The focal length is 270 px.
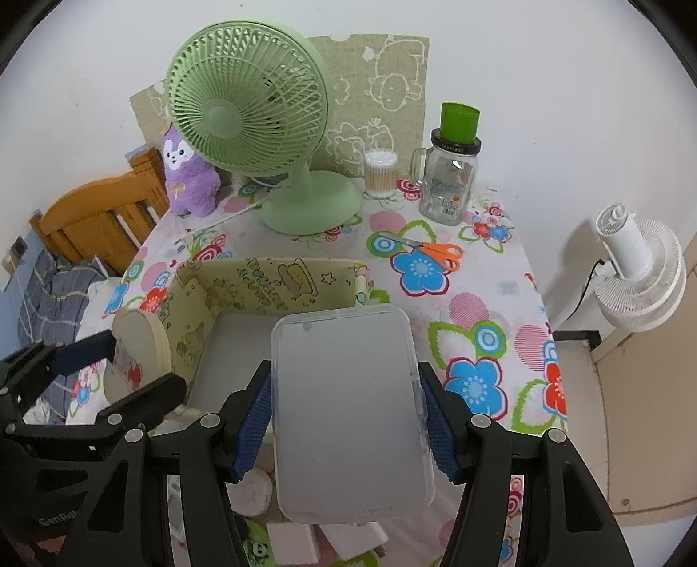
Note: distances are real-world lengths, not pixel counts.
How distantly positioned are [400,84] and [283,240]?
1.088ft

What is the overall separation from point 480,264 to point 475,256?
15 mm

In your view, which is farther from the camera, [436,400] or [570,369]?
[570,369]

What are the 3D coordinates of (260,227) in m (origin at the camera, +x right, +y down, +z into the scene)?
(-0.147, -0.096, 0.438)

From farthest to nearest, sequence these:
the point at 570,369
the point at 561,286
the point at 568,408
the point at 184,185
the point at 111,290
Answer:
the point at 570,369 → the point at 568,408 → the point at 561,286 → the point at 111,290 → the point at 184,185

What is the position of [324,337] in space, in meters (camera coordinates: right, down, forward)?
(-0.009, 0.021, 0.106)

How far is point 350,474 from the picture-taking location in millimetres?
79

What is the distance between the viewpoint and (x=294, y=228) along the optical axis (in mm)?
416

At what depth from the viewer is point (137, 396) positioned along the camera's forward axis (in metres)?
0.085

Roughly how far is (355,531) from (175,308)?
0.281m

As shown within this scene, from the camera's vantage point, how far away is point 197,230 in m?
0.450

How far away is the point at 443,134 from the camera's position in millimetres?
317

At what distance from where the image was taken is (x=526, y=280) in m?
0.337

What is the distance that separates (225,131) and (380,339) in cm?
27.7

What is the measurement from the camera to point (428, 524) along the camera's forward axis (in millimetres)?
172

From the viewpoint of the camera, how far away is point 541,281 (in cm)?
68.9

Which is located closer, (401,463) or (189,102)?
(401,463)
